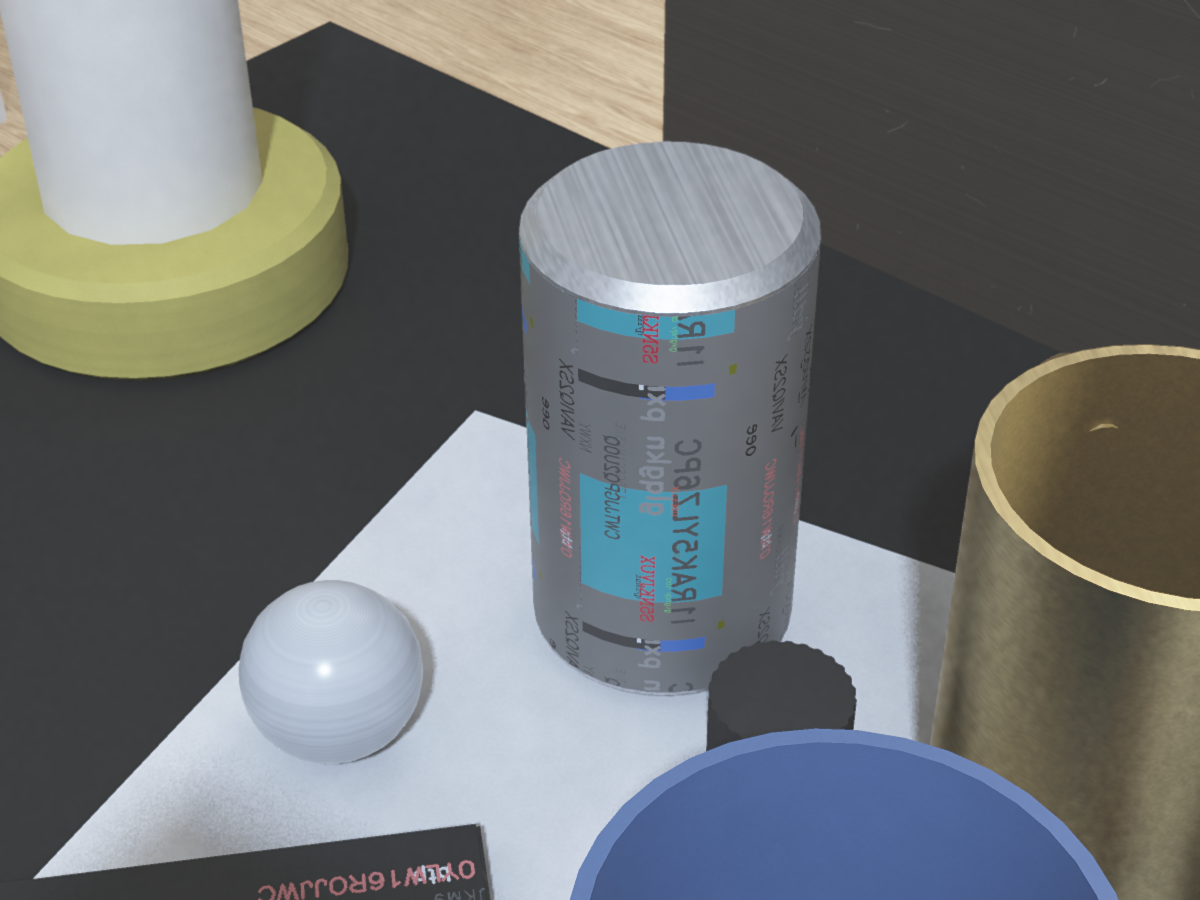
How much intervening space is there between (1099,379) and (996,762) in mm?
81

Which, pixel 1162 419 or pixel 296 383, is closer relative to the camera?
pixel 1162 419

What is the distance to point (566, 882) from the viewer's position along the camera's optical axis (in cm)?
43.9

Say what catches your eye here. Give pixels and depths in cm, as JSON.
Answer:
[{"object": "ball", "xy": [330, 672], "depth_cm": 43.9}, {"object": "can", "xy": [665, 407], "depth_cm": 42.0}]

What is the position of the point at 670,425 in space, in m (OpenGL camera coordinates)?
(0.015, 0.005, -0.423)

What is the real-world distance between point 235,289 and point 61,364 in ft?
0.19

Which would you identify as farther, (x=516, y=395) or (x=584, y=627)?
(x=516, y=395)

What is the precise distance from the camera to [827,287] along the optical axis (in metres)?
0.62

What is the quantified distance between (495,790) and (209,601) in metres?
0.10

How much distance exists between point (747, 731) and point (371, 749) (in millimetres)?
87

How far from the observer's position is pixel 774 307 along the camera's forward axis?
1.356 feet

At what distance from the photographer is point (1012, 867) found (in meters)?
0.32

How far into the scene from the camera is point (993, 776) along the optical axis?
317mm

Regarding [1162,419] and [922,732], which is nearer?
[1162,419]

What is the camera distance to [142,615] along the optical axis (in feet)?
1.66

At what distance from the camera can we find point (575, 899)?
0.30 metres

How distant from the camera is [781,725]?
0.44 m

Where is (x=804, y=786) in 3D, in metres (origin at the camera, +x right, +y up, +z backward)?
(0.034, -0.056, -0.328)
